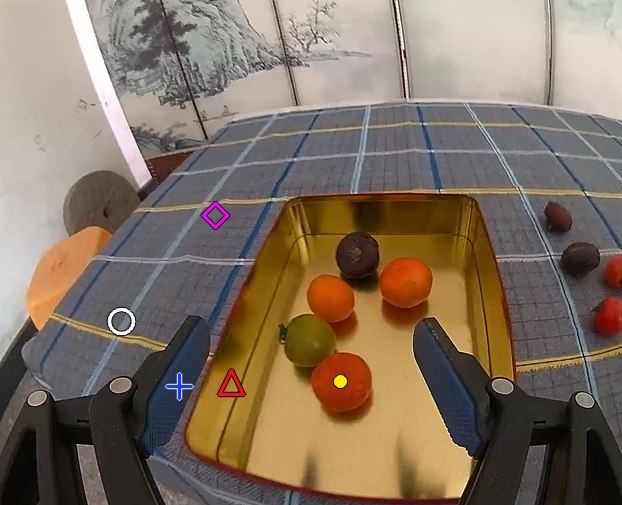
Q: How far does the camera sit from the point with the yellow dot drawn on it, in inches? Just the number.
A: 7.0
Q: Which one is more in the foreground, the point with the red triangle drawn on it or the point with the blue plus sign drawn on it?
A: point with the blue plus sign drawn on it
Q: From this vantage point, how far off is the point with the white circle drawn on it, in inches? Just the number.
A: 11.1
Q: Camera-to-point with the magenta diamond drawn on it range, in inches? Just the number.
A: 15.5
